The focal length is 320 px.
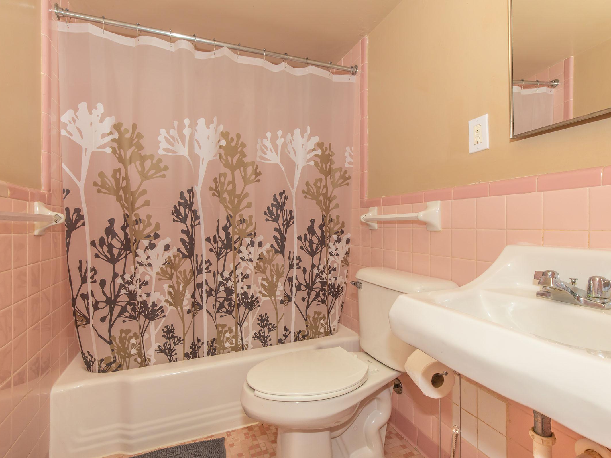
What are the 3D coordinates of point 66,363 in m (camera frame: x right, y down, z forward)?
(-1.07, 0.61, 1.43)

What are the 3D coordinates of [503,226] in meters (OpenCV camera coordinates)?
(0.63, -0.01, 1.00)

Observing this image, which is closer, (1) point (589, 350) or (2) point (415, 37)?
(1) point (589, 350)

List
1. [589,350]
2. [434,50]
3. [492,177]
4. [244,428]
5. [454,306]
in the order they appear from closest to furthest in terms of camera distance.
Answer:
[589,350]
[454,306]
[492,177]
[434,50]
[244,428]

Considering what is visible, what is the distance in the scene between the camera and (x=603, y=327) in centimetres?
62

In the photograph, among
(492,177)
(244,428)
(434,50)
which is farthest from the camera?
(244,428)

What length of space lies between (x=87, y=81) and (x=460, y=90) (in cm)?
148

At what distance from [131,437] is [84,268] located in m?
0.74

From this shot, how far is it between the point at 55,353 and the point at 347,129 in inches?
67.9

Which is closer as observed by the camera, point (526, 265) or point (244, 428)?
point (526, 265)

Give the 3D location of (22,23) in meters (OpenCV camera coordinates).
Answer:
(-0.96, -0.70, 1.08)

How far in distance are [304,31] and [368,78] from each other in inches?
16.2

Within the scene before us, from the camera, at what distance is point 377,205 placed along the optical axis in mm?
1622

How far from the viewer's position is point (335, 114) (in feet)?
5.73

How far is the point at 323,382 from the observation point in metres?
1.10

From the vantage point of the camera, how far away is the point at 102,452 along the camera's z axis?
131 cm

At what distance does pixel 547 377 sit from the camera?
430 millimetres

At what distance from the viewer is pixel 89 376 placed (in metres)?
1.33

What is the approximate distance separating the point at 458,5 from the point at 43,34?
158 centimetres

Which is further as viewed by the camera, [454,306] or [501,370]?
[454,306]

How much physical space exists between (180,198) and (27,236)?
0.54 metres

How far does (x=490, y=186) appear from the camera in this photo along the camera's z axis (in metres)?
1.04

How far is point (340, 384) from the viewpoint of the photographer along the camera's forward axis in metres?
1.09
